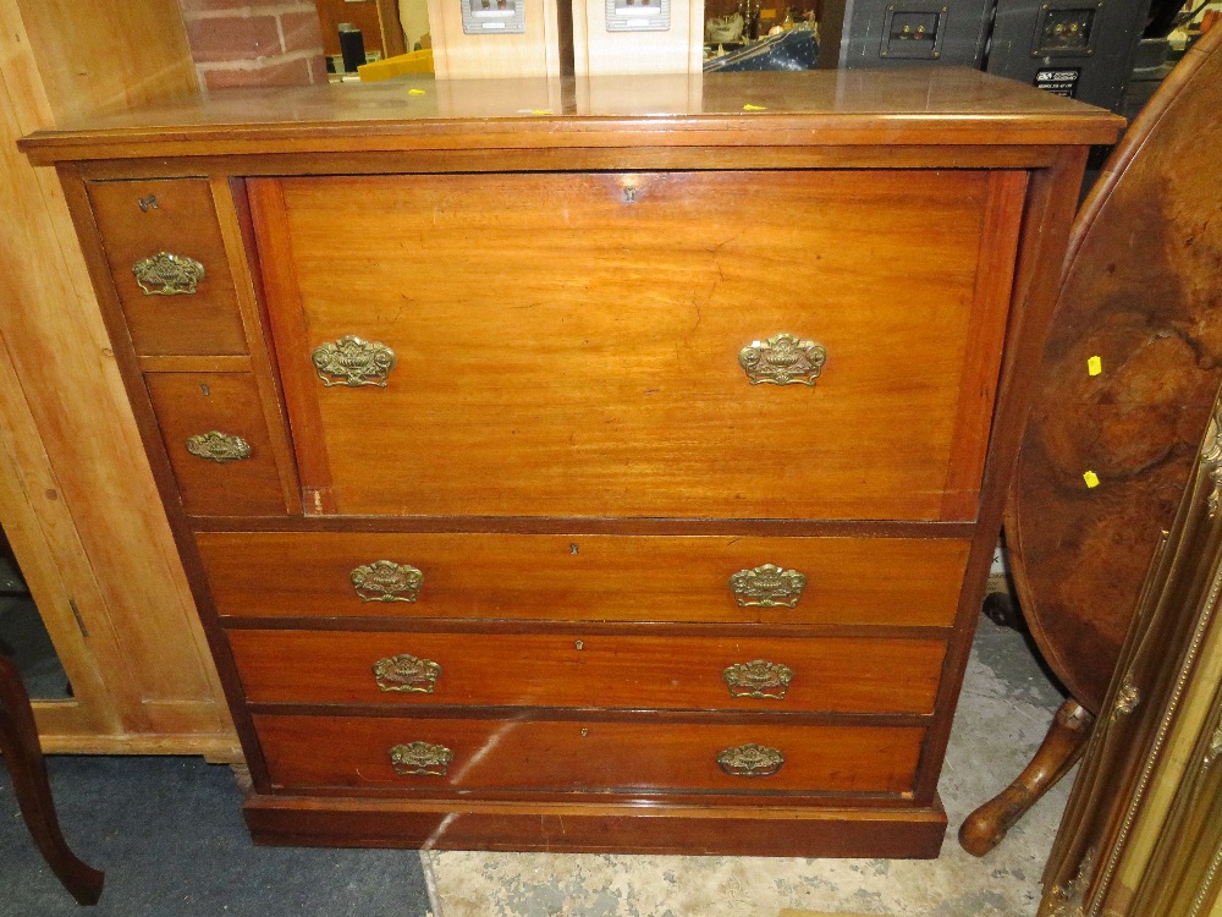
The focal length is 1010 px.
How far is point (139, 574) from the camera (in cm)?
151.7
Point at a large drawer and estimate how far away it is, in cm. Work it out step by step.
Pixel: (642, 341)
Endpoints: (275, 335), (1002, 335)
Span in the image = 1002 − 275 = 727 px
Actual span ≈ 85.5 cm
Distance from the camera = focal length × actual span / span in the image = 1010 × 85.5 / 727 = 118.8 cm
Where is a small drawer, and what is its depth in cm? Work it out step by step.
Pixel: (587, 575)
Endpoints: (208, 569), (959, 581)
Span in the image = √((959 − 208)² + (581 − 569)²) = 751 px
Actual span ≈ 100.1 cm
Distance from the camera = focal length × actual span / span in the image = 1010 × 100.1 / 751 = 134.6 cm
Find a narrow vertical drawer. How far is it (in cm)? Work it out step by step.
Pixel: (175, 264)
Endpoints: (132, 181), (208, 353)
Span in the image = √((208 − 132)² + (353 − 181)²) = 188 px
Actual span ≈ 21.6 cm
Distance from the camera = focal length × actual span / span in the image = 1010 × 21.6 / 188 = 116.0 cm
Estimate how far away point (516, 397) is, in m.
1.23
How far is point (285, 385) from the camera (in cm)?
122.8
